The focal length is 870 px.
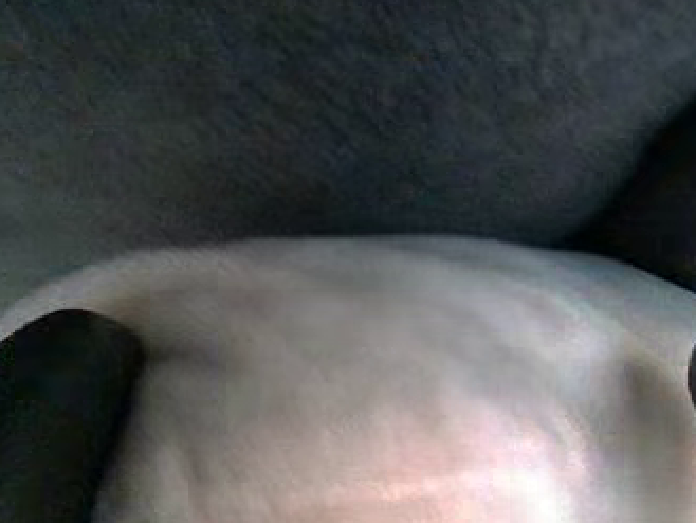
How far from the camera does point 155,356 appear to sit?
0.09 meters

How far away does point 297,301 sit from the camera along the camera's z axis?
96 mm

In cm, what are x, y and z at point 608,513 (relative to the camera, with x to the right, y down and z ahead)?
(2.9, 2.8, 9.2)

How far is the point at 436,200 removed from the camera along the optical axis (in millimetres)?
125

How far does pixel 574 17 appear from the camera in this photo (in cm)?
8.8

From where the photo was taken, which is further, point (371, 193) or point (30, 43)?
point (371, 193)

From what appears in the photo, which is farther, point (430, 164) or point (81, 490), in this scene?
point (430, 164)

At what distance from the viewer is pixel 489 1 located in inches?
3.32

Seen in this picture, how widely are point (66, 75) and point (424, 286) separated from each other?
0.05 metres

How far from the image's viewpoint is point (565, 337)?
0.336 ft

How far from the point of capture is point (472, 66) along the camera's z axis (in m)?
0.09

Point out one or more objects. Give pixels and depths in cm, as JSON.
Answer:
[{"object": "pillow", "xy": [394, 509], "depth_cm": 8.0}]

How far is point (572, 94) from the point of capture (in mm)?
103

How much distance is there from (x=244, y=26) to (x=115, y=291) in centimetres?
3.7

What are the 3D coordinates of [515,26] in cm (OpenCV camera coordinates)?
(1.7, -2.4, 8.8)

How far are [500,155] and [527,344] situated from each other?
28 mm

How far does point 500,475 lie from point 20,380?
4.7 cm
